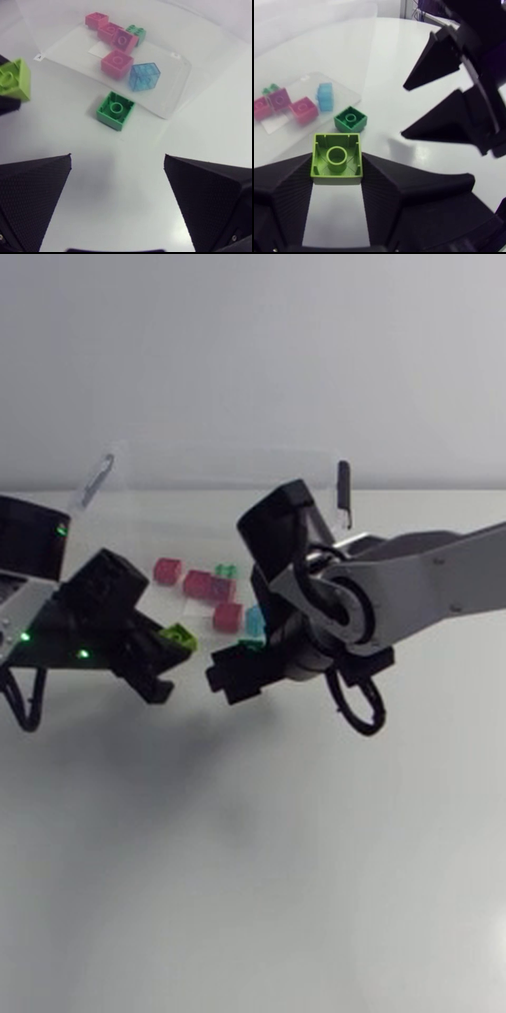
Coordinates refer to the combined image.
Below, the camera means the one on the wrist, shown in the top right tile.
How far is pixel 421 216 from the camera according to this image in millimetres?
42

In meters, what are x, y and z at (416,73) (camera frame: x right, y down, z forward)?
(0.047, -0.062, 0.185)

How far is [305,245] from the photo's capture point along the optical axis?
0.379ft

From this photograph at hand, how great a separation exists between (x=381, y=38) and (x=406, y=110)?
330mm

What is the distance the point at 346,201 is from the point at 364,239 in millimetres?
48

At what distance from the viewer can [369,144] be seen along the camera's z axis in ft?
0.68

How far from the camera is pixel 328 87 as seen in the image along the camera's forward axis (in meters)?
0.17

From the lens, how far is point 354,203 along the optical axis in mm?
156

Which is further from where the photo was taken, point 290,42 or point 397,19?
point 397,19

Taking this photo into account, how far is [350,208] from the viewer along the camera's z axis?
0.497 feet

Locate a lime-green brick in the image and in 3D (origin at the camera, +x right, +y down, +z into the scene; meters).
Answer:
(337, 155), at (-0.028, 0.021, 0.105)

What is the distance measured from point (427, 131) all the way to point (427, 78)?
0.09 metres

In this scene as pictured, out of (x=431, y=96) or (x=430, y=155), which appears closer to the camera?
(x=430, y=155)

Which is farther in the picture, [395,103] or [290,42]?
[395,103]

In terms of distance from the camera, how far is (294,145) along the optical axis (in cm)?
18.9

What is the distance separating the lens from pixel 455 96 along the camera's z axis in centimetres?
10.7

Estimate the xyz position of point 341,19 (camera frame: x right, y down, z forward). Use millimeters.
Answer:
(-30, -99, 121)

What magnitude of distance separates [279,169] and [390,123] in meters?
0.19
